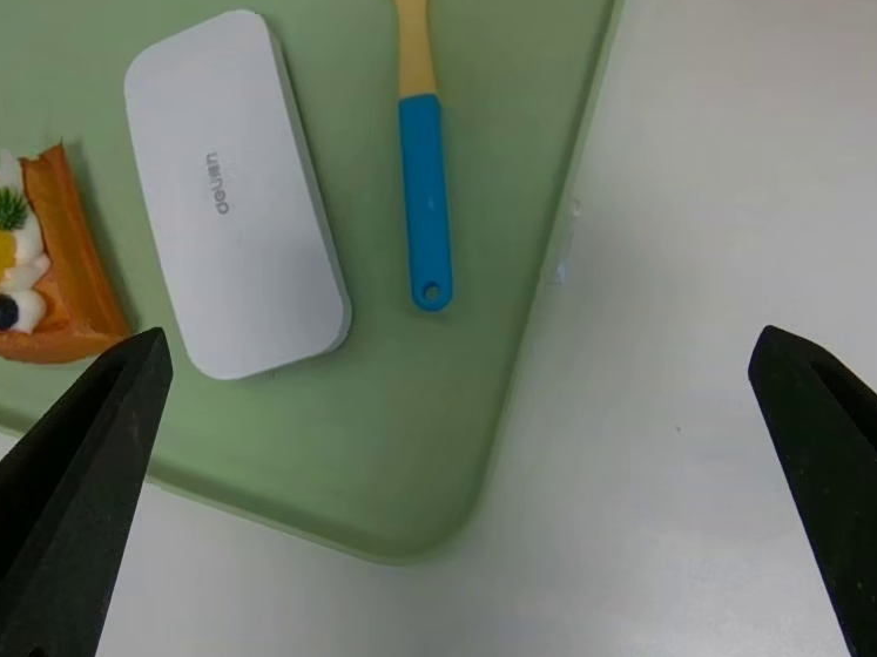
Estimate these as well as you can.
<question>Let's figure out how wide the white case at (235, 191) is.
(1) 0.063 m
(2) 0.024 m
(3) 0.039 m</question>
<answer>1</answer>
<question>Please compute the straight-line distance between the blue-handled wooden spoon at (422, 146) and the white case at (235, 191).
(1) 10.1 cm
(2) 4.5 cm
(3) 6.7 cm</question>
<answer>3</answer>
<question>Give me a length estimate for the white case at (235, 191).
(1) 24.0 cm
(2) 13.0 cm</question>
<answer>2</answer>
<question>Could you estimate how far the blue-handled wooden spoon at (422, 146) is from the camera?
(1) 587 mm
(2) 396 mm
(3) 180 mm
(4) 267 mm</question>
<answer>4</answer>
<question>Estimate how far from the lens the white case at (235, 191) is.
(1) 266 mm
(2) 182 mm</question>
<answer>1</answer>
